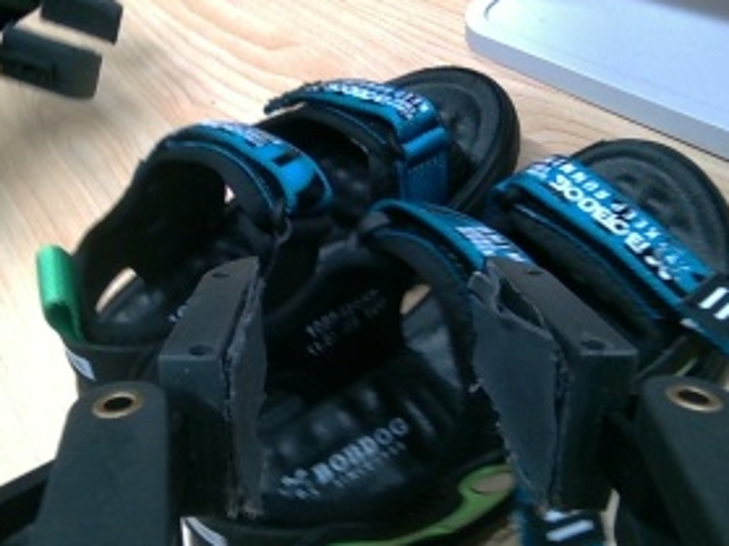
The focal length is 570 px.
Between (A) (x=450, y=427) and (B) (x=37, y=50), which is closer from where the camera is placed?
(A) (x=450, y=427)

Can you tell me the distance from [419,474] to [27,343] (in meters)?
0.19

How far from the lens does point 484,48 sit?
0.903 ft

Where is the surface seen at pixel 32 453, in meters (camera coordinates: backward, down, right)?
(-0.211, 0.070, -0.129)

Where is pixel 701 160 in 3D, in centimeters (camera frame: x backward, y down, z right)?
(-22.3, -4.3, 12.8)

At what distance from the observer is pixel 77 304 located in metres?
0.13

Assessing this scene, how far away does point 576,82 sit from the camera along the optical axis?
249 mm

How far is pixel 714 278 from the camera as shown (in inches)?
5.94

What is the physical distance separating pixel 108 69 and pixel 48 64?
112 mm

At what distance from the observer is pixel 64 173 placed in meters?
0.30

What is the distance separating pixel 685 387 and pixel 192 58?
12.90 inches

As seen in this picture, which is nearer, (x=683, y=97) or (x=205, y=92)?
(x=683, y=97)

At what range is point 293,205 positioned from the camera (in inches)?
6.12

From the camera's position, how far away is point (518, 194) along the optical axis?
0.18m

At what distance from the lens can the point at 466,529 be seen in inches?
5.94

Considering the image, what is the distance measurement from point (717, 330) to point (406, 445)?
81mm

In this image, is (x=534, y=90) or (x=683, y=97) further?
(x=534, y=90)
